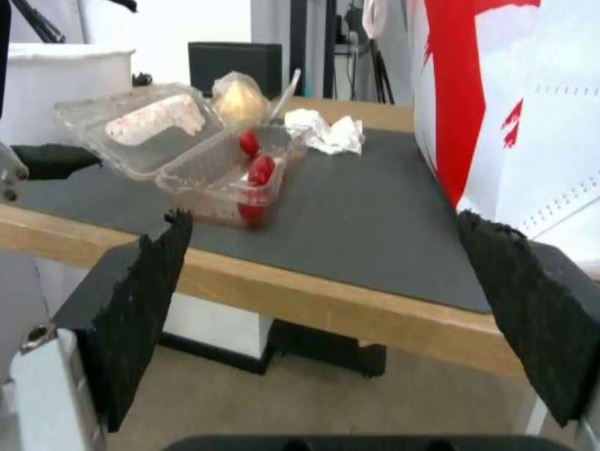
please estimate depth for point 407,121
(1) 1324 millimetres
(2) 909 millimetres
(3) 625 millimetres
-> (3) 625 millimetres
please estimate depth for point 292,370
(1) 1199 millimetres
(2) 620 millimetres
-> (1) 1199 millimetres
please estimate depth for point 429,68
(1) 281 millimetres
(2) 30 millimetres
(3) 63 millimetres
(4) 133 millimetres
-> (1) 281 millimetres
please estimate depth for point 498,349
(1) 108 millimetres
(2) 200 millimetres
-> (2) 200 millimetres
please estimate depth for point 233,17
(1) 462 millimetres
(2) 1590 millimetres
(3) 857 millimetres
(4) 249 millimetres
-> (3) 857 millimetres
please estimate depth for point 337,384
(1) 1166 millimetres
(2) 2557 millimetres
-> (1) 1166 millimetres
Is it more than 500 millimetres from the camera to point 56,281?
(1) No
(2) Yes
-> (2) Yes
